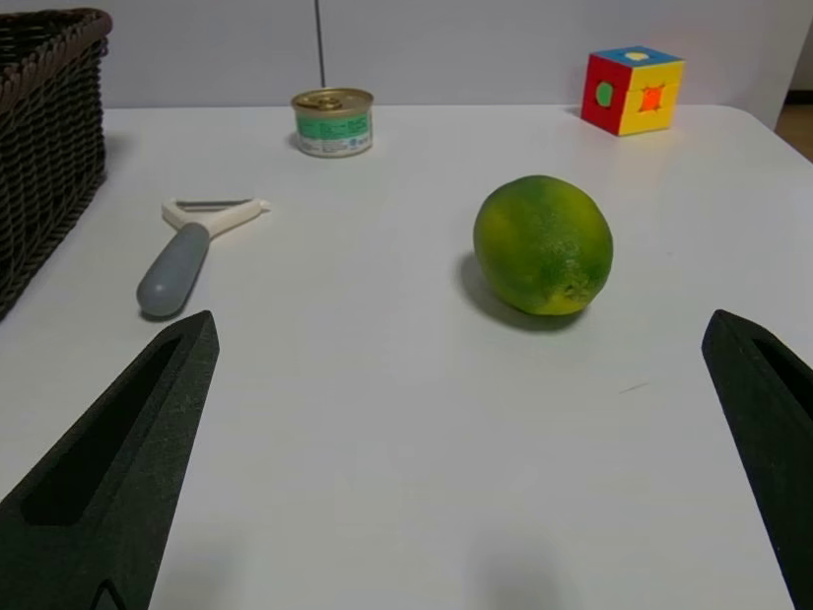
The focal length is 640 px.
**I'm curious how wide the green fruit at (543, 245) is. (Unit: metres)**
About 0.067 m.

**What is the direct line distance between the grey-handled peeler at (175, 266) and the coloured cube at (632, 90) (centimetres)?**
About 39.6 cm.

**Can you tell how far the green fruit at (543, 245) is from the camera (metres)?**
About 0.296 m.

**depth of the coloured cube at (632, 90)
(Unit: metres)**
About 0.524 m.

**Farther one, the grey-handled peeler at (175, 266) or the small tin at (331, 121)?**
The small tin.

